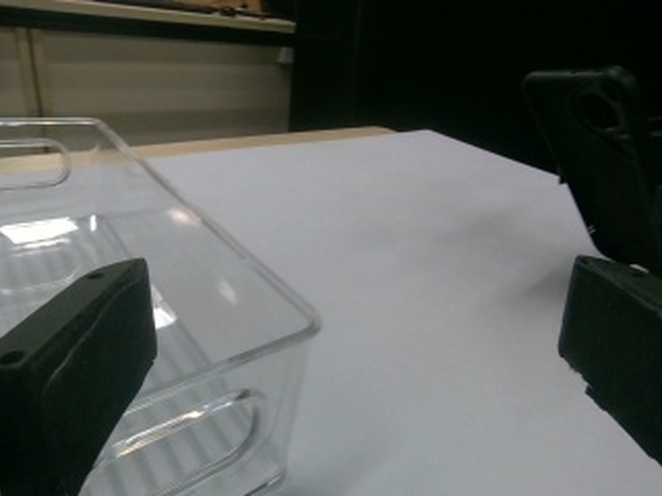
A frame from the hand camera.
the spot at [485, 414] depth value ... 22.1 centimeters
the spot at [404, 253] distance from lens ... 36.0 centimeters
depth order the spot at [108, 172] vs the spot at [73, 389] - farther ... the spot at [108, 172]
